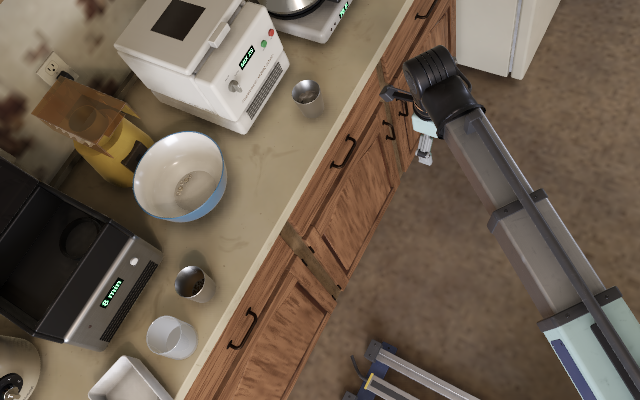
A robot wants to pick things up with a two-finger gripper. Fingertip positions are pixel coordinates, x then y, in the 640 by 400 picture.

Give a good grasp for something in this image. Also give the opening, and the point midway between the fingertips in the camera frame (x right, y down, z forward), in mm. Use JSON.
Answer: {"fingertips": [[198, 305], [215, 277]], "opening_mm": 70, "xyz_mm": [-247, 200, 1179]}

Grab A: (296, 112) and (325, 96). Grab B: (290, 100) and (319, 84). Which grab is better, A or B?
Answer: A

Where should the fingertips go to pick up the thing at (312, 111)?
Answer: [[298, 113], [325, 100]]

